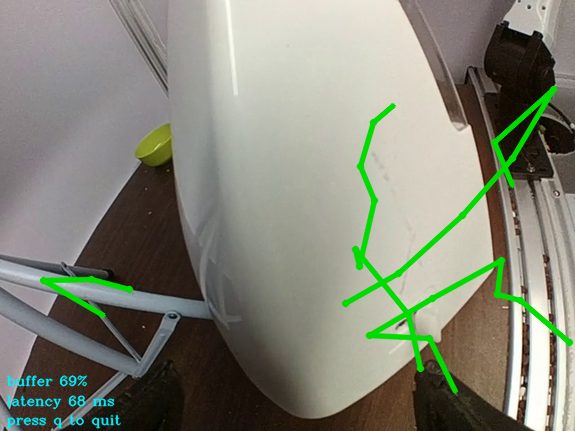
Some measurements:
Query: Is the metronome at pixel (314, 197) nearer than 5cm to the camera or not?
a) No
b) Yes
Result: a
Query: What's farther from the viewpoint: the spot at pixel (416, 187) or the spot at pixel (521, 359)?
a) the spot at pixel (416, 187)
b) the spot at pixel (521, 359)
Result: b
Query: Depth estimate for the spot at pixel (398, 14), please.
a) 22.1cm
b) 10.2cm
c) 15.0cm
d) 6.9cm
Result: d
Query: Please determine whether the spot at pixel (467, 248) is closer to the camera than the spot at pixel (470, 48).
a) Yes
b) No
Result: a
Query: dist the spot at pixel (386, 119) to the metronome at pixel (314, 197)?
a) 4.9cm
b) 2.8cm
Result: b
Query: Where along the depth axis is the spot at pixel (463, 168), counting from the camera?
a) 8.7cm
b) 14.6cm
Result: a
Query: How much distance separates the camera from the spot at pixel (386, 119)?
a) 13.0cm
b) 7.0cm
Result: b
